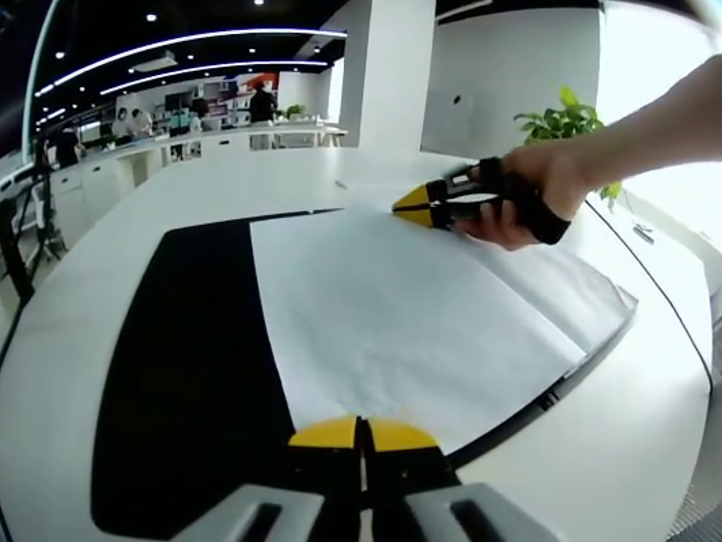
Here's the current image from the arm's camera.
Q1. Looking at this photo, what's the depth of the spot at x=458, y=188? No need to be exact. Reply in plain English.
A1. Relative to the camera, the spot at x=458, y=188 sits at a depth of 28 centimeters.

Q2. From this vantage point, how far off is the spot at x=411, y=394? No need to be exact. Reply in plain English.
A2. From the look of it, the spot at x=411, y=394 is 13 centimeters from the camera.

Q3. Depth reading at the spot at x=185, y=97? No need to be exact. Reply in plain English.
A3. The spot at x=185, y=97 lies at roughly 385 centimeters from the camera.

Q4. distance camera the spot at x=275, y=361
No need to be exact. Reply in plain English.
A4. The camera depth at the spot at x=275, y=361 is 15 centimeters.

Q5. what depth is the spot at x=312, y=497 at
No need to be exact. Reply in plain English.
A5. From the look of it, the spot at x=312, y=497 is 5 centimeters from the camera.

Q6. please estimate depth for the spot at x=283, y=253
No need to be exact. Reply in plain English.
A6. The spot at x=283, y=253 lies at roughly 25 centimeters from the camera.

